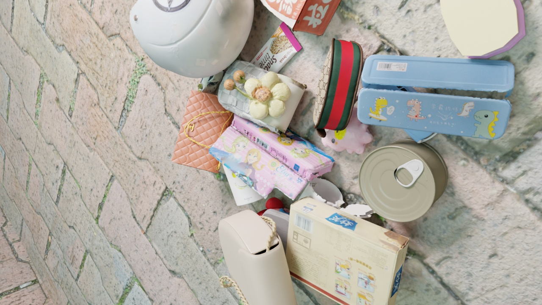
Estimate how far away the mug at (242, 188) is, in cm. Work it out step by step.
Opposite edges: (223, 164), (263, 198)
Physical size: about 12.1 cm
Apparent size = sqrt((263 - 223)^2 + (198 - 164)^2) = 52 px
Focal length: about 390 px
Distance = focal length * physical size / apparent size = 390 * 12.1 / 52 = 90.8 cm
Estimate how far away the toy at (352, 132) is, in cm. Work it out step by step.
Opposite edges: (321, 140), (357, 111)
Physical size: about 8.4 cm
Apparent size = sqrt((357 - 321)^2 + (140 - 111)^2) = 46 px
Distance = focal length * physical size / apparent size = 390 * 8.4 / 46 = 71.2 cm
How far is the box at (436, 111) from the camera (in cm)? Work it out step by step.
Opposite edges: (358, 97), (511, 104)
Physical size: about 22.4 cm
Apparent size = sqrt((511 - 358)^2 + (104 - 97)^2) = 153 px
Distance = focal length * physical size / apparent size = 390 * 22.4 / 153 = 57.1 cm
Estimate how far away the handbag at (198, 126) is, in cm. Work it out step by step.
Opposite edges: (213, 94), (194, 167)
Physical size: about 17.5 cm
Apparent size = sqrt((213 - 194)^2 + (167 - 94)^2) = 75 px
Distance = focal length * physical size / apparent size = 390 * 17.5 / 75 = 91.0 cm
